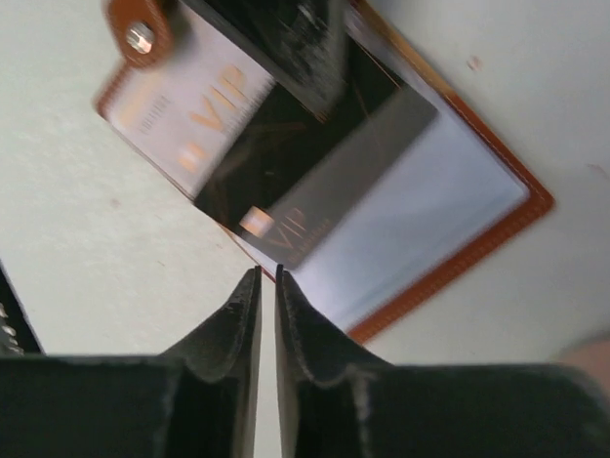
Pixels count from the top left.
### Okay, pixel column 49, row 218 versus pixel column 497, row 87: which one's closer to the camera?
Pixel column 497, row 87 is closer to the camera.

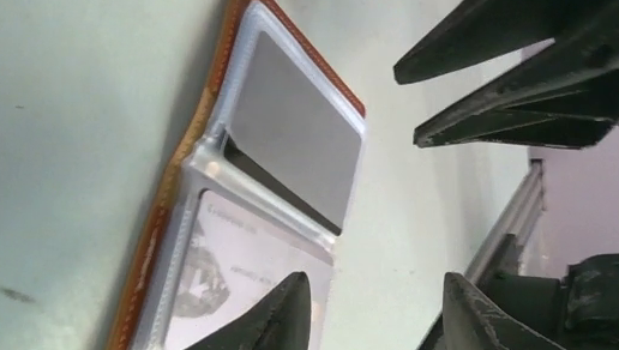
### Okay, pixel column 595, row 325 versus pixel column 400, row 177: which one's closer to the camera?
Pixel column 400, row 177 is closer to the camera.

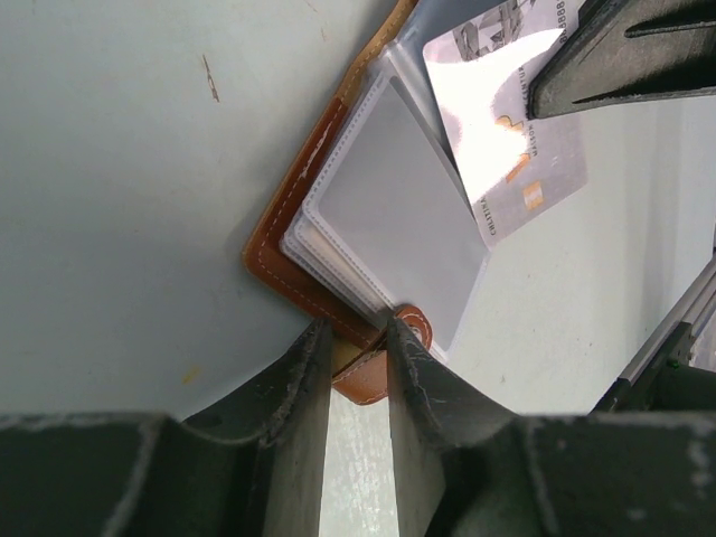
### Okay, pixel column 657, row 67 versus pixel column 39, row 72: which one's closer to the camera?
Pixel column 39, row 72 is closer to the camera.

